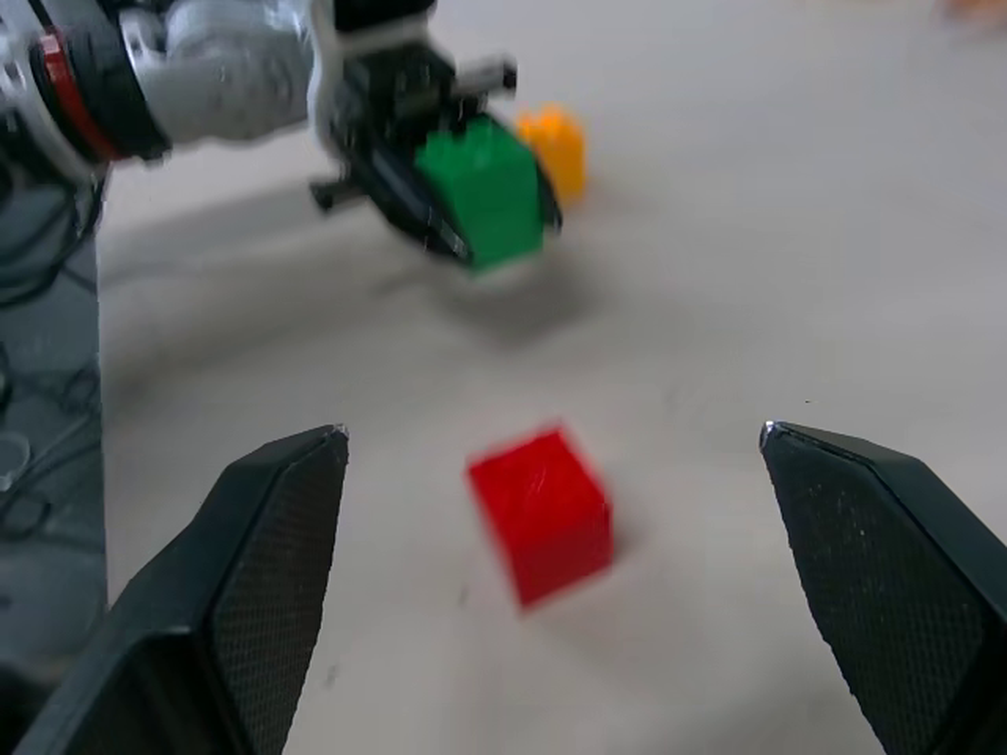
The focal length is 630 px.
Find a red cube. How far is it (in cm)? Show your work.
Pixel: (546, 511)
Opposite edges: (519, 446), (576, 581)
Size in pixels = √((576 − 519)² + (581 − 446)²) = 147 px
True size ≈ 4.0 cm
Depth = focal length × true size / size in pixels = 630 × 4.0 / 147 = 17.1 cm
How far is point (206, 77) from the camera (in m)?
0.276
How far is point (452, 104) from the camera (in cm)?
24.7
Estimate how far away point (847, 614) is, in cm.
7.8
